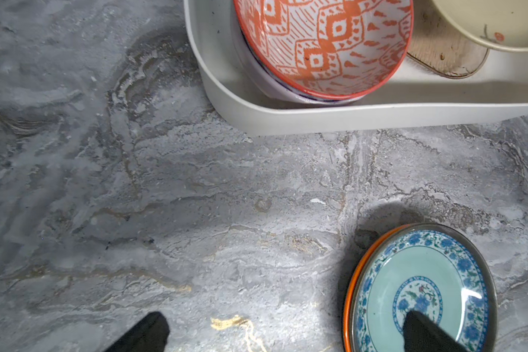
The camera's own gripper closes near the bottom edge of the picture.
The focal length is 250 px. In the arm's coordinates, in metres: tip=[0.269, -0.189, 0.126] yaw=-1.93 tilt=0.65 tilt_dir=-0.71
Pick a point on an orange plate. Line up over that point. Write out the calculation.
Orange plate: pixel (348, 304)
Spot straight below the gripper: (247, 270)
Offset right in the image ≈ 0.078 m
Offset up in the image ≈ -0.024 m
Image right, in the arm's axes = (cos(yaw), sin(yaw)) = (cos(-1.93), sin(-1.93)) = (-0.352, -0.936)
Image up, in the arm's axes = (-sin(yaw), cos(yaw)) = (0.936, -0.352)
Move = offset right × image right + offset up × image up = 0.078 × (-0.352, -0.936) + (-0.024) × (0.936, -0.352) = (-0.050, -0.065) m
Goal = tip + move = (0.269, -0.189) + (-0.050, -0.065) = (0.219, -0.254) m
Distance to move = √((-0.050)² + (-0.065)²) = 0.082 m
Lined up already (within 0.02 m)? 0.082 ≥ 0.02, so no
